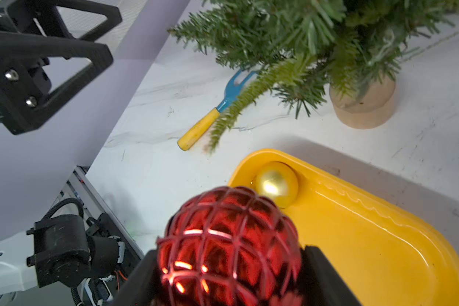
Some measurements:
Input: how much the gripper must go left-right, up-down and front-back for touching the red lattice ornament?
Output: Approximately 0.0 inches to the left, 0.9 inches up and 0.6 inches back.
